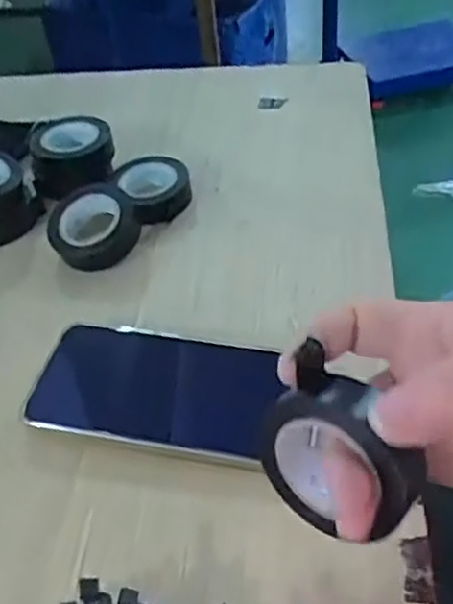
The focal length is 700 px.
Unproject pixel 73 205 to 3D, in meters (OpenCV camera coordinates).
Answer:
(-0.109, -0.069, 0.507)

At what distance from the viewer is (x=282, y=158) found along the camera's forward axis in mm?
569

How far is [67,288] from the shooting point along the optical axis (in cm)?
47.4

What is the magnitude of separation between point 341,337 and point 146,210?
0.277 meters

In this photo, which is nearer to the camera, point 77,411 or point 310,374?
point 310,374

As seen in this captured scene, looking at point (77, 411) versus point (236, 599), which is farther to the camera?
point (77, 411)

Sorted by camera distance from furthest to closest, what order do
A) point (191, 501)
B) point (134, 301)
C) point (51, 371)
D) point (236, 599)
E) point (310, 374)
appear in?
point (134, 301), point (51, 371), point (191, 501), point (236, 599), point (310, 374)

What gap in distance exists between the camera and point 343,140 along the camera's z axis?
565 millimetres

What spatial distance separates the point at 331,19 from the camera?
1.935 metres

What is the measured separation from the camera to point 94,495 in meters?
0.363

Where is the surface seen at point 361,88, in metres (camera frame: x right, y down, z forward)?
(0.117, -0.184, 0.604)

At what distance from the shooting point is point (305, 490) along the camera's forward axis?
26.7 centimetres

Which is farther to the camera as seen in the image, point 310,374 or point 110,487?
point 110,487

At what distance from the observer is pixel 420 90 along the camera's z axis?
2116 mm

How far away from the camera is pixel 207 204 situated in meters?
0.528

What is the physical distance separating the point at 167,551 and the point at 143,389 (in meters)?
0.091

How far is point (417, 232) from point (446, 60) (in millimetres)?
799

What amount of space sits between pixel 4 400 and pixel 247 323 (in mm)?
150

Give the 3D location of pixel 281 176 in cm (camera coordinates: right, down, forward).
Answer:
(4.4, -10.0, 55.6)

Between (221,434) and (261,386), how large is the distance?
0.039 meters

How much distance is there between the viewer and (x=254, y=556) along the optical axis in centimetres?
32.9

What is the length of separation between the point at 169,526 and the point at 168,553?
0.013 m

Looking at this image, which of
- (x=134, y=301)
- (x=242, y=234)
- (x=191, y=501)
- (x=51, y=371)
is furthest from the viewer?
(x=242, y=234)
